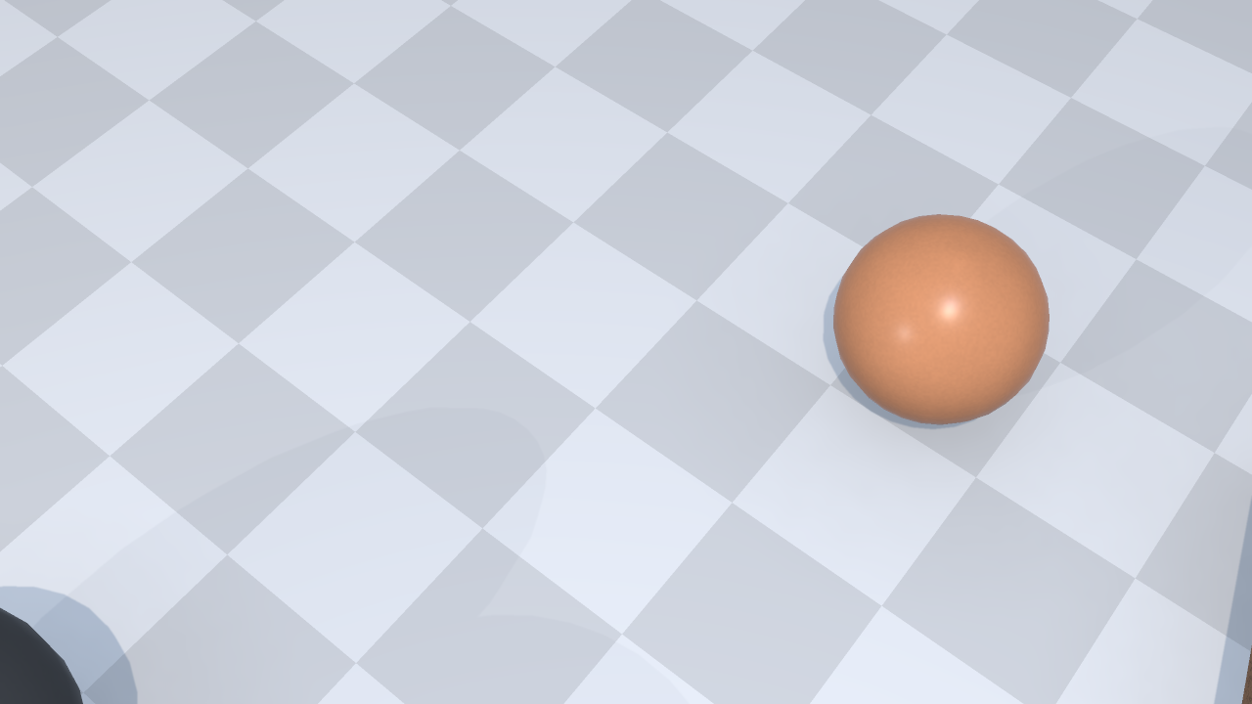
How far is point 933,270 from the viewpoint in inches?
10.00

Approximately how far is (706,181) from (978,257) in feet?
0.278

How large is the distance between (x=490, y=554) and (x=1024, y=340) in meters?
0.113

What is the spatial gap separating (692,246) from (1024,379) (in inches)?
3.32

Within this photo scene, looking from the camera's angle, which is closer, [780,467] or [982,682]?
[982,682]

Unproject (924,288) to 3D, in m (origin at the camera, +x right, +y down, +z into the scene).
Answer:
(0.057, -0.012, 0.253)

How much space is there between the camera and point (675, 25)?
0.350 meters

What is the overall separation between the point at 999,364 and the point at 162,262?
18.7 cm

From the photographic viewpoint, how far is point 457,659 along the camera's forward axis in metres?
0.256

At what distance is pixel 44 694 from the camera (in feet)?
0.696

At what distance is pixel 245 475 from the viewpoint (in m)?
0.278

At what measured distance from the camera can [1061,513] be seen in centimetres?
27.3

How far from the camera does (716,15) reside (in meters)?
0.352

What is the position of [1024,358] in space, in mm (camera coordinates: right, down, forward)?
(77, 1, 258)

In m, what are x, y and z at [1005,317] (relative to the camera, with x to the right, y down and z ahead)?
(0.072, -0.007, 0.253)

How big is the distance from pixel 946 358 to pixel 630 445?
0.225ft

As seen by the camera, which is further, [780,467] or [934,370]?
[780,467]

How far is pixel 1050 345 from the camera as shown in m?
0.295

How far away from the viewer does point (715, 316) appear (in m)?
0.299

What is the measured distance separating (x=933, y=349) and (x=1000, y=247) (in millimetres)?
25
